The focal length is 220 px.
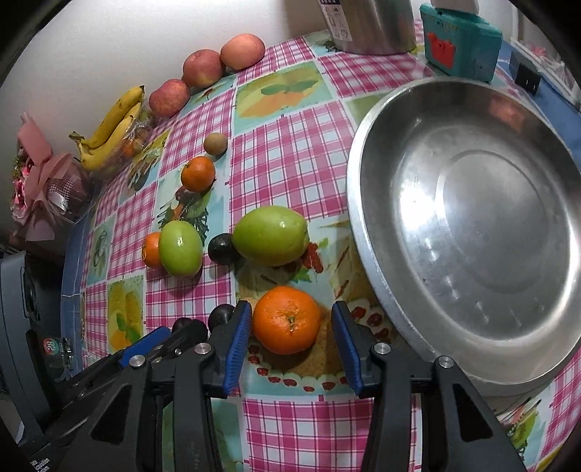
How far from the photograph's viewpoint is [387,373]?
0.060 meters

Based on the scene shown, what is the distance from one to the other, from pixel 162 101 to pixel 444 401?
46.5cm

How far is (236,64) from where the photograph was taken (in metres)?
0.258

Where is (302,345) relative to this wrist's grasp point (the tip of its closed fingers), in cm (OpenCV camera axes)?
(0.6, 1.6, -1.4)

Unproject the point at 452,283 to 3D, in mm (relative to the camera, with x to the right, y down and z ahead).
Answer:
(102, 21, 110)

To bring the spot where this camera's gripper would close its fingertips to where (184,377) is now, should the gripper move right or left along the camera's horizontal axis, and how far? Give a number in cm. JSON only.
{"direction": "left", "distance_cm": 3.6}

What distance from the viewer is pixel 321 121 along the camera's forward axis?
180 millimetres

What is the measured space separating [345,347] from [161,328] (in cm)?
16.2

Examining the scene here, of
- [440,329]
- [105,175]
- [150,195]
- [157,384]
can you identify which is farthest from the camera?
[105,175]

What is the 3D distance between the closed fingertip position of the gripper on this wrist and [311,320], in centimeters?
1.7

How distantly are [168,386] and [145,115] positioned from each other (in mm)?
464

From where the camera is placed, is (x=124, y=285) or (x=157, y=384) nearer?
(x=157, y=384)

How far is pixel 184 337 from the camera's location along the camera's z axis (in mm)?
132

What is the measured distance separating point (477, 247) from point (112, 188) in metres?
0.545

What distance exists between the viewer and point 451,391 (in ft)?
0.153

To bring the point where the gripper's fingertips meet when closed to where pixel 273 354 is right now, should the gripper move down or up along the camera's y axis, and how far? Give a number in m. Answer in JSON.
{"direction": "down", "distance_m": 0.035}

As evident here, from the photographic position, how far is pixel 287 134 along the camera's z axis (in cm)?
18.9

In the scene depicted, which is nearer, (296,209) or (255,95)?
(296,209)

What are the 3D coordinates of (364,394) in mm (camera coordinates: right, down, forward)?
(26, 49, 61)

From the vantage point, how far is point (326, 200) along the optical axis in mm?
157

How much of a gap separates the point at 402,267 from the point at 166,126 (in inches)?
16.30

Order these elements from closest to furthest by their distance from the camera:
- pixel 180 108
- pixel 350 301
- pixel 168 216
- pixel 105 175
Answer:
1. pixel 350 301
2. pixel 168 216
3. pixel 180 108
4. pixel 105 175

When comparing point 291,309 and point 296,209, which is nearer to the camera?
point 291,309

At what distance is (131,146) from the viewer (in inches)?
12.07

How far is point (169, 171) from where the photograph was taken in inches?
9.80

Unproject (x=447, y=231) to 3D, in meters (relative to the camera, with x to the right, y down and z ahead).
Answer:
(0.103, -0.012, 0.119)

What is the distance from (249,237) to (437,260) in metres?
0.119
